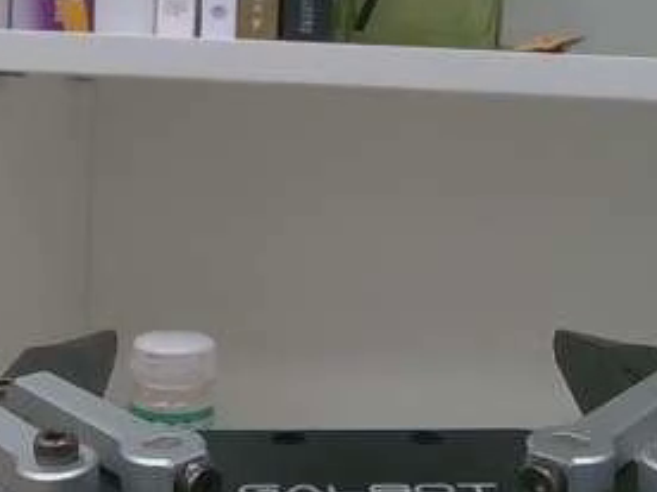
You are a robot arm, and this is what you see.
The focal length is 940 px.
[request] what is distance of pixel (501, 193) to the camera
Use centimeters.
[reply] Maybe 64.6 centimeters.
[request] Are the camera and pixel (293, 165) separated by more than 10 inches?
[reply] Yes.
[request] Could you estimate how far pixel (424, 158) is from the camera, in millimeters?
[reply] The camera is 642 millimeters from pixel (424, 158).
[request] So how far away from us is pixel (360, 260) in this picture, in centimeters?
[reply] Estimated at 65.2 centimeters.
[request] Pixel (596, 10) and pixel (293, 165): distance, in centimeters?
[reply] Just about 22.8 centimeters.
